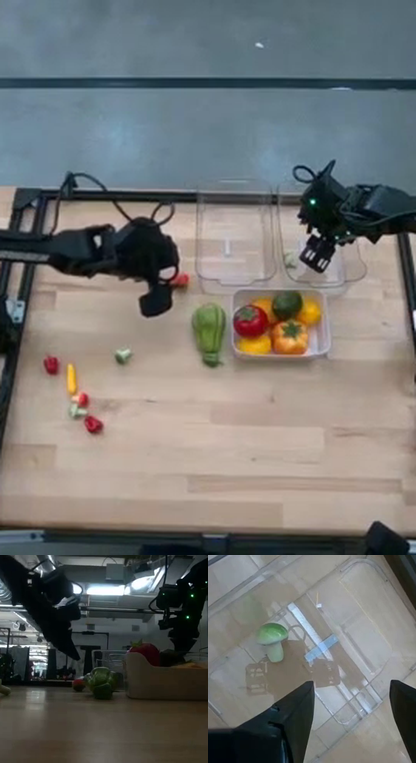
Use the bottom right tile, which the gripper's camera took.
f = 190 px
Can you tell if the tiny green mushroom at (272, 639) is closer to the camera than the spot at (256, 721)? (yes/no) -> no
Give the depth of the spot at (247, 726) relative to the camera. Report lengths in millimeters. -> Roughly 62 millimeters.
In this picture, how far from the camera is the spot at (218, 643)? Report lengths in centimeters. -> The depth is 18.7 centimeters.
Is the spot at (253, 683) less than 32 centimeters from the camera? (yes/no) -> yes
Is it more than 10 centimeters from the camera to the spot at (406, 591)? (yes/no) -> yes
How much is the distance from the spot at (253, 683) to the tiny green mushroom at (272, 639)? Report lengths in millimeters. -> The distance is about 54 millimeters.
